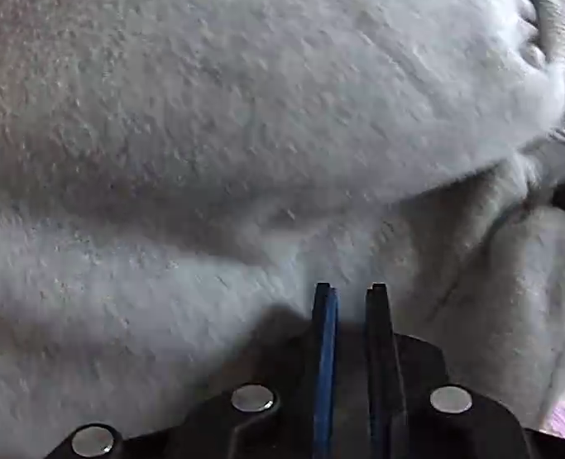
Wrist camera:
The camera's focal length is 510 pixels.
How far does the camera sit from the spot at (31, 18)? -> 8.5 centimeters from the camera.
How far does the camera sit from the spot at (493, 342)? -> 11.3 centimeters from the camera.
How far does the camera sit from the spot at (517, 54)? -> 11.4 centimeters from the camera.
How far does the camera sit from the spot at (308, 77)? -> 9.6 centimeters from the camera.
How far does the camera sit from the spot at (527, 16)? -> 12.7 centimeters from the camera.
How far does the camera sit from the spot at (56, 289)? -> 9.3 centimeters from the camera.
